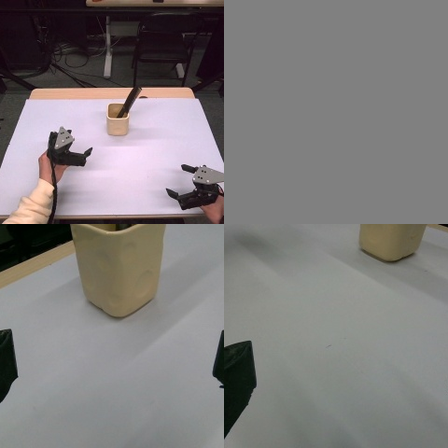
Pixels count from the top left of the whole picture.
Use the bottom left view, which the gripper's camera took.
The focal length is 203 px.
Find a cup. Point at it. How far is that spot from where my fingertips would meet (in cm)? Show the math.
Where the fingertips would meet: at (119, 339), depth: about 11.2 cm
Cup: at (119, 266), depth: about 20.0 cm
Forward = object depth - fingertip depth = 20.0 - 11.2 = 8.8 cm
Right of the fingertips: about 0.9 cm
Down from the fingertips: about -7.1 cm
Distance = sqrt(forward^2 + right^2 + down^2) = sqrt(8.8^2 + 0.9^2 + (-7.1)^2) = 11.3 cm
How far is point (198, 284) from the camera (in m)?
0.293
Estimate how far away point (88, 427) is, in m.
0.175
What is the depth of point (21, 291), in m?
0.325
